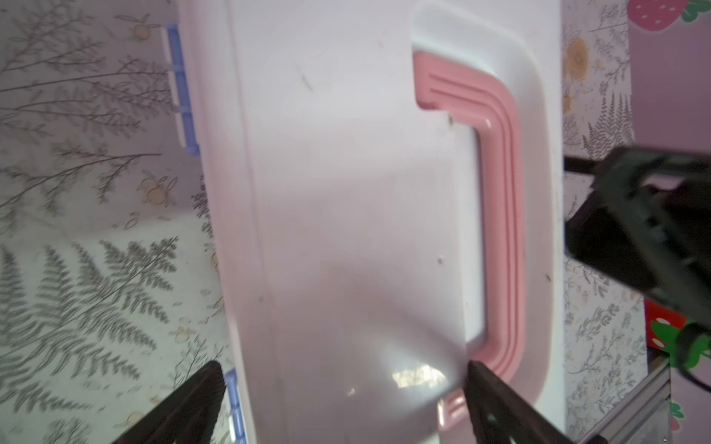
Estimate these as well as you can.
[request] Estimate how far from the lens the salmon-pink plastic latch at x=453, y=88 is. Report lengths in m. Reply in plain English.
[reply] Roughly 0.080 m.
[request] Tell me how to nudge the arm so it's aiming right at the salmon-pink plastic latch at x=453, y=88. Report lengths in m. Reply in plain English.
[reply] 0.036 m right and 0.090 m up.
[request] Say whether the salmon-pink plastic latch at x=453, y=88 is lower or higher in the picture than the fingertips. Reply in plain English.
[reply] The salmon-pink plastic latch at x=453, y=88 is higher in the picture.
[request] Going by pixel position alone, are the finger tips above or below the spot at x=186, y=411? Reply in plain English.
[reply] In the picture, the finger tips are above the spot at x=186, y=411.
